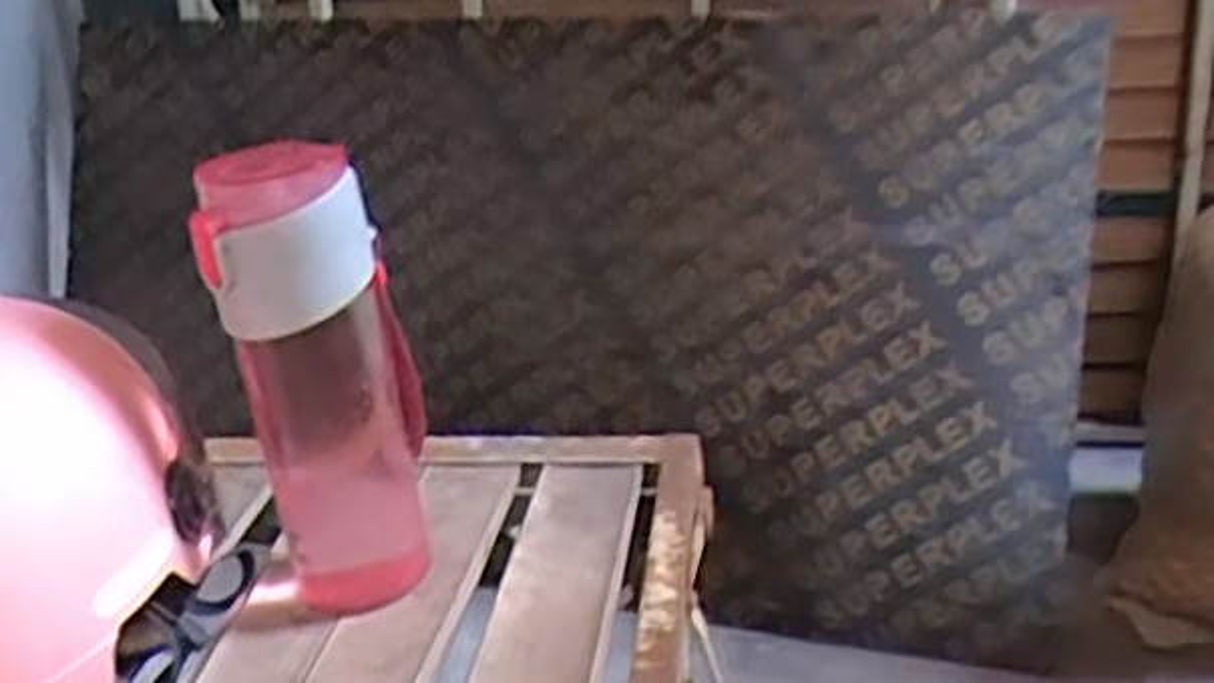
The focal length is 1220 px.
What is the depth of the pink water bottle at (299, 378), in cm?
58.0
